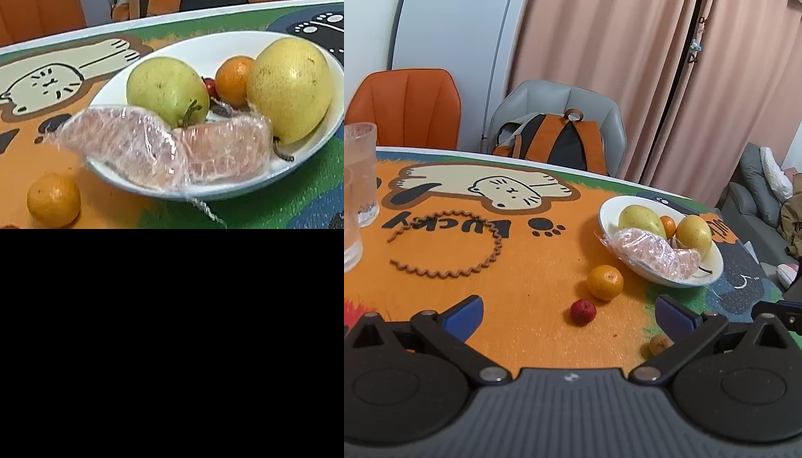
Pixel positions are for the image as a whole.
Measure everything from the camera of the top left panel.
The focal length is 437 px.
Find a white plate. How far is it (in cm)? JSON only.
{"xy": [338, 108], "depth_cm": 27.9}
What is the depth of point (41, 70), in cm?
55.5
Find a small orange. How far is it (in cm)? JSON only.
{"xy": [233, 79], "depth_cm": 33.0}
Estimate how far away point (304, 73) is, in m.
0.278
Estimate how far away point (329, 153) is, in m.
0.298
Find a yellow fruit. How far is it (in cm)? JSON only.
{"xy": [291, 91], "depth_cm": 27.5}
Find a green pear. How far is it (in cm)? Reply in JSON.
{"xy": [165, 88], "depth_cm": 31.1}
